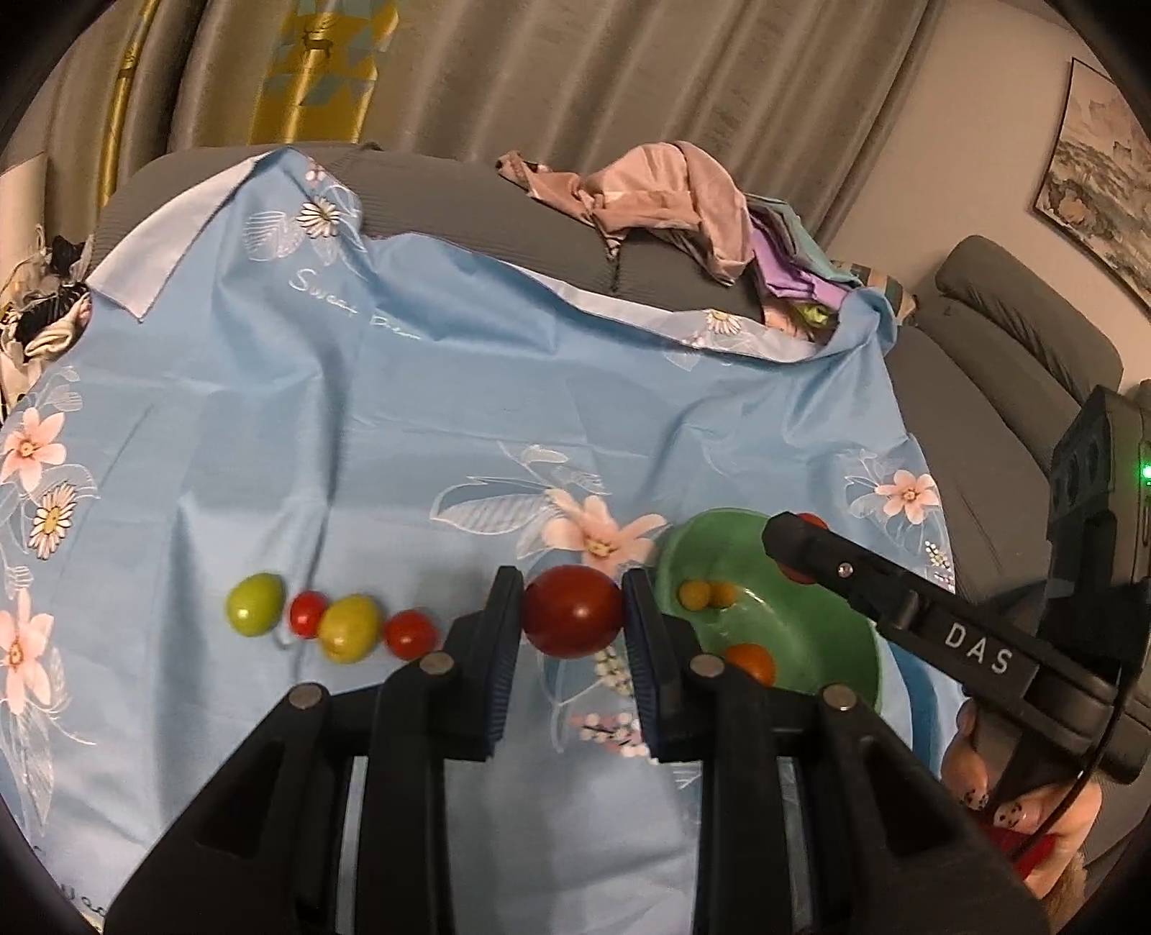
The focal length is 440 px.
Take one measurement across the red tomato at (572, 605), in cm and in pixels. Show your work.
True size ~ 2.6 cm
Endpoints: (572, 564), (572, 659)
Size in the image = 659 - 564 = 95 px
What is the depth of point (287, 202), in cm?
34.5
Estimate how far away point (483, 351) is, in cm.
51.4
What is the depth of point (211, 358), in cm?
31.5
